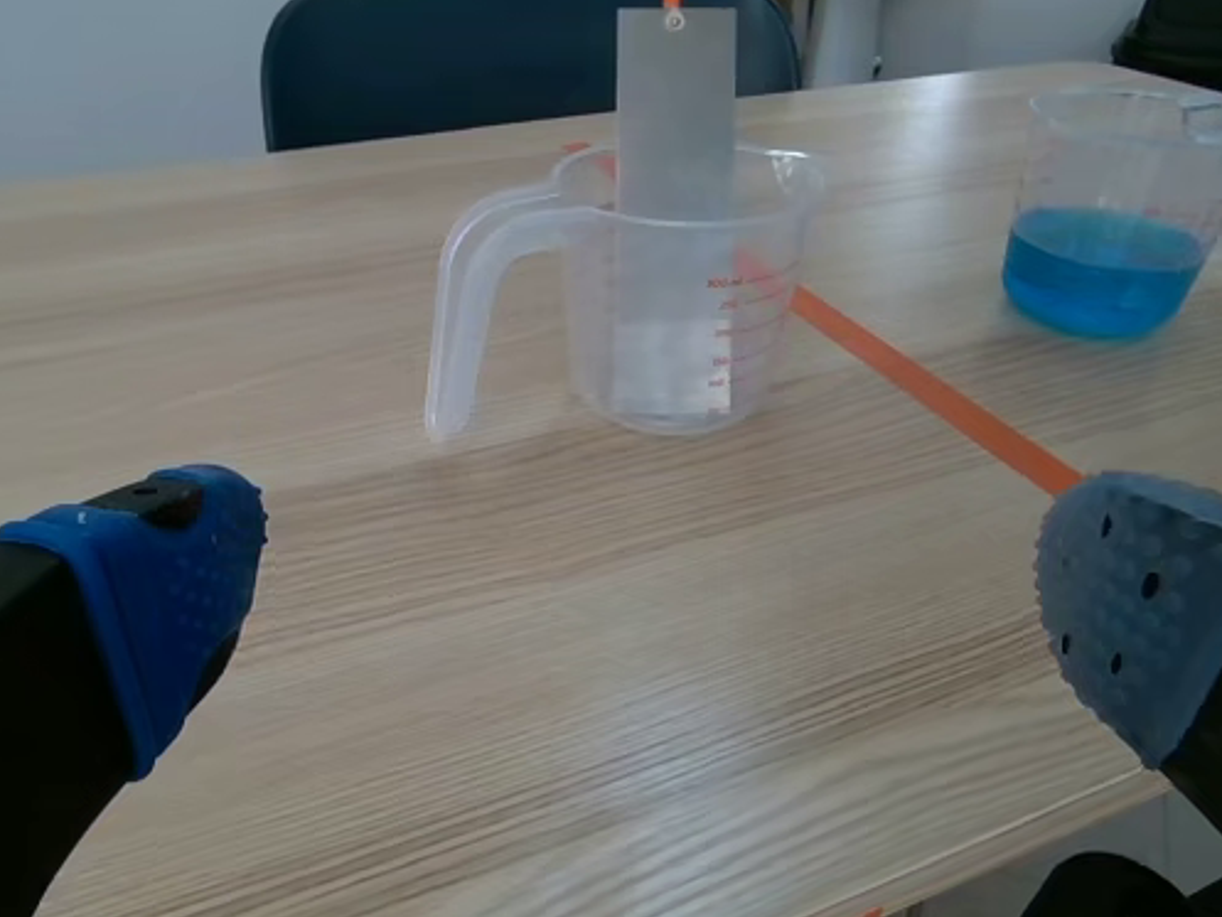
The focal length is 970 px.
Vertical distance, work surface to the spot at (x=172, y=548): 13.3 cm.
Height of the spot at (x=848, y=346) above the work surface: 0.0 cm.
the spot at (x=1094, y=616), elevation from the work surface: 12.5 cm.
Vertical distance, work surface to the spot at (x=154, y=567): 13.3 cm.
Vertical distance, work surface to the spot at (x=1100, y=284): 2.7 cm.
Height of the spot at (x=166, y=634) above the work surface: 12.6 cm.
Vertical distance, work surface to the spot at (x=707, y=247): 8.1 cm.
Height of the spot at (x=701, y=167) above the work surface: 8.4 cm.
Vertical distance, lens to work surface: 19.4 cm.
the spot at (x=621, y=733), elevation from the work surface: 0.0 cm.
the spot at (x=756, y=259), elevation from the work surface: 7.5 cm.
